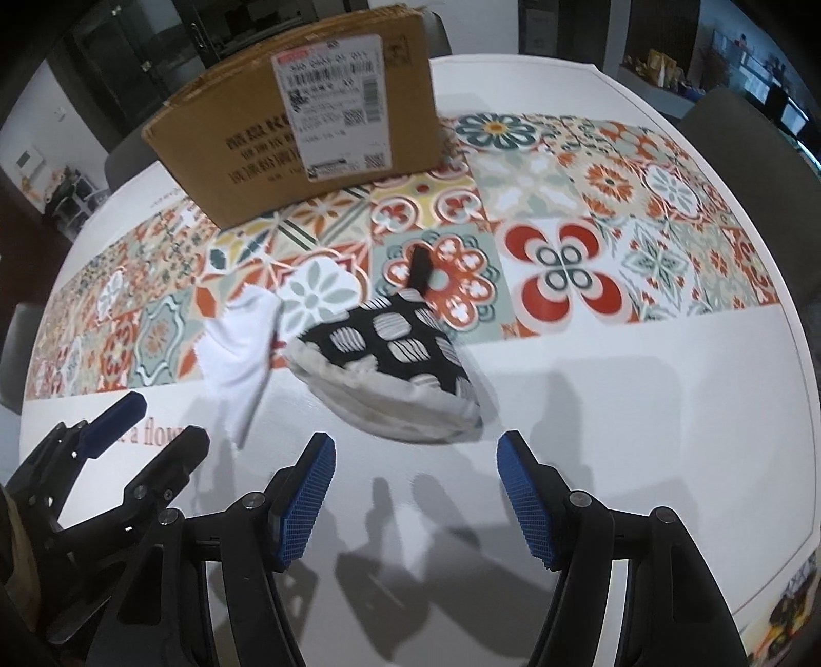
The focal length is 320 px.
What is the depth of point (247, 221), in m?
0.265
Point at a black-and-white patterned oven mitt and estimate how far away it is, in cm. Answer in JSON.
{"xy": [383, 364], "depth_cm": 14.2}
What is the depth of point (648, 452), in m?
0.147
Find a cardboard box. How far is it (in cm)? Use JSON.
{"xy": [354, 114], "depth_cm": 18.3}
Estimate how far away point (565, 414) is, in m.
0.165
